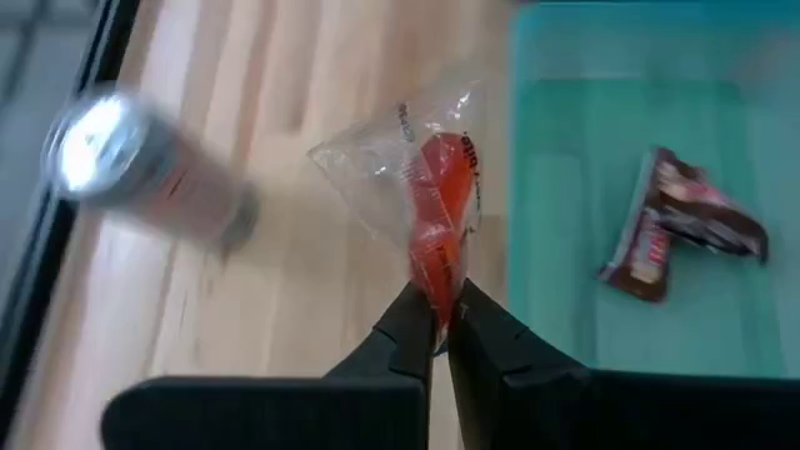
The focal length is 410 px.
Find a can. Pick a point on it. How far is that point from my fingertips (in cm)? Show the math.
Where the fingertips would meet: at (440, 299), depth ~ 11.0 cm
Can: at (129, 166), depth ~ 19.6 cm
Ahead = object depth - fingertip depth = 19.6 - 11.0 = 8.6 cm
Right of the fingertips ~ -14.3 cm
Down from the fingertips ~ -4.9 cm
Straight-line distance = sqrt(ahead**2 + right**2 + down**2) = sqrt(8.6**2 + (-14.3)**2 + (-4.9)**2) = 17.4 cm
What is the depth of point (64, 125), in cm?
20.6
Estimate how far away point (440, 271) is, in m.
0.09
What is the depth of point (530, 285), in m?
0.28
